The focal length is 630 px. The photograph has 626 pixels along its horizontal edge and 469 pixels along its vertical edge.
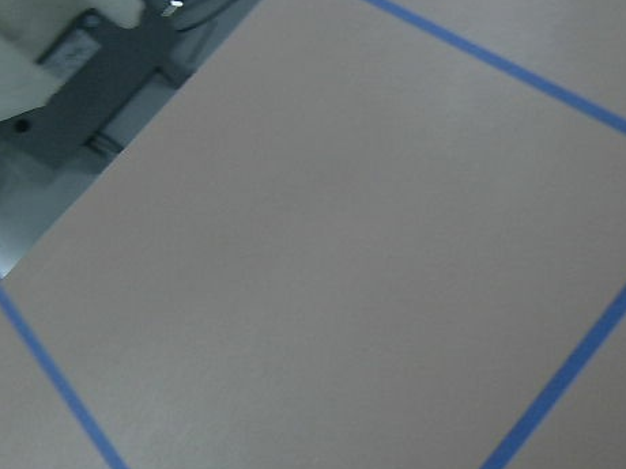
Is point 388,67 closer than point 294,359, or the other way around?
point 294,359

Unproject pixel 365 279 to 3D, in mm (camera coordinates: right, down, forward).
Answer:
(37, 32, 447)

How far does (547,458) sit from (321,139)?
28.0 cm

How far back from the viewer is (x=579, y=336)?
1.255ft

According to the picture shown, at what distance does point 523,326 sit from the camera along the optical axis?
396 millimetres

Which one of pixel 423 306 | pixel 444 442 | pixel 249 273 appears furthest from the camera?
pixel 249 273

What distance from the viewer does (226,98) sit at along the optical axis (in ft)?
1.801

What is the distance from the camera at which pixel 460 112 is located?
1.515 feet

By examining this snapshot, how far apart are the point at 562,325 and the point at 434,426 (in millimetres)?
102

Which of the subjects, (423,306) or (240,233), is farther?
(240,233)

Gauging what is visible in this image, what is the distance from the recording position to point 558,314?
1.282ft

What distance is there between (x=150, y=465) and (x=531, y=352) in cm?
27.6

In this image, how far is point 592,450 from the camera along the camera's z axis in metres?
0.360

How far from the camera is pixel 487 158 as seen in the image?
0.442 m

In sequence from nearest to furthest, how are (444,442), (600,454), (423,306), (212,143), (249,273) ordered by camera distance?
(600,454) → (444,442) → (423,306) → (249,273) → (212,143)

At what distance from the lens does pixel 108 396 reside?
0.492 meters

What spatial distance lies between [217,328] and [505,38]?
30.8 cm

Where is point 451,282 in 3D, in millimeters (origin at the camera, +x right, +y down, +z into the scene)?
(94, 32, 423)

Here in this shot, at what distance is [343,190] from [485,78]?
13.6 centimetres

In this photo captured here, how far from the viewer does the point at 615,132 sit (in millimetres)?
414

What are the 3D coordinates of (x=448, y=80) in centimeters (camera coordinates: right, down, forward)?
(10.3, -11.8, 47.4)

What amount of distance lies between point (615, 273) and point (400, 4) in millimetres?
277

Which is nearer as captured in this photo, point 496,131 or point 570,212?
point 570,212
